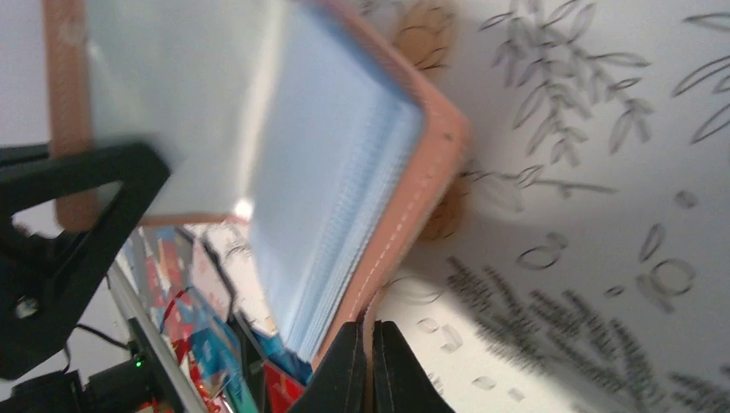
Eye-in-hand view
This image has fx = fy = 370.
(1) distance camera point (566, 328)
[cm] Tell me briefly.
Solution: The depth of point (566, 328) is 8 cm.
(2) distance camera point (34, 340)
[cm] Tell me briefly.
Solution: The depth of point (34, 340) is 12 cm.
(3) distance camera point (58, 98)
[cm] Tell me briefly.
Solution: The depth of point (58, 98) is 11 cm.
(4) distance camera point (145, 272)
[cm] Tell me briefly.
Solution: The depth of point (145, 272) is 42 cm.
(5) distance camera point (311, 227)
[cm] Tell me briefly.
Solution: The depth of point (311, 227) is 12 cm.
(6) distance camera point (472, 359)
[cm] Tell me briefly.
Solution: The depth of point (472, 359) is 10 cm.
